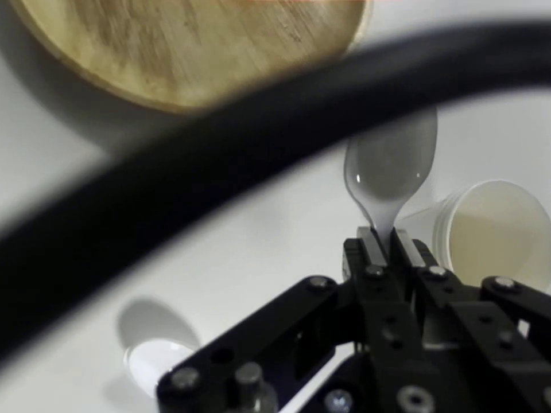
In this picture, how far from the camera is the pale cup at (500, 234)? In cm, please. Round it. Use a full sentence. In camera coordinates, the pale cup at (500, 234) has a depth of 25 cm.
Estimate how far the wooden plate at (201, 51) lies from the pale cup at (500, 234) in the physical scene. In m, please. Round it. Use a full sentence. distance from the pale cup at (500, 234) to the wooden plate at (201, 51) is roughly 0.24 m
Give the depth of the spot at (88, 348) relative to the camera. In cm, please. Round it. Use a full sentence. The z-distance from the camera to the spot at (88, 348) is 26 cm.
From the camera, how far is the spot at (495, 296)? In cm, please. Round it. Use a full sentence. The range from the camera to the spot at (495, 296) is 11 cm.
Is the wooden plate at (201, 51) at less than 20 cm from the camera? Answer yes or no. no
